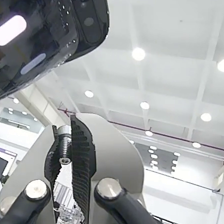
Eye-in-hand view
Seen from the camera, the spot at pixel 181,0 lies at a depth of 476 centimetres.
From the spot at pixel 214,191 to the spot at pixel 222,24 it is 463 centimetres.
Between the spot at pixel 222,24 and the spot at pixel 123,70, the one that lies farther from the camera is the spot at pixel 123,70.
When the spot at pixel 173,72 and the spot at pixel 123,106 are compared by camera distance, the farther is the spot at pixel 123,106.
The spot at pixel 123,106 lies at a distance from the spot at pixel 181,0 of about 368 centimetres.
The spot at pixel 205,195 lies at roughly 707 centimetres from the camera.
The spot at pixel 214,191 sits 710 centimetres from the camera.
